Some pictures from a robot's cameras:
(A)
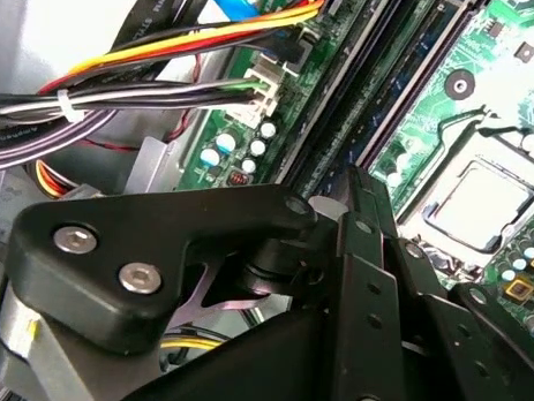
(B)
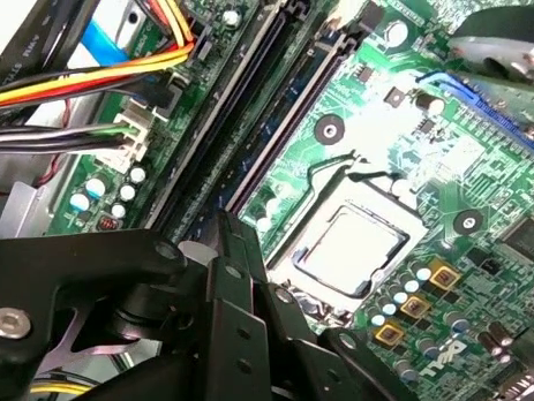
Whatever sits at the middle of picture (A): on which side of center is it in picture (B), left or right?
left
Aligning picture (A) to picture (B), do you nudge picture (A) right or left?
left
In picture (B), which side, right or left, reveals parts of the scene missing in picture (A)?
right
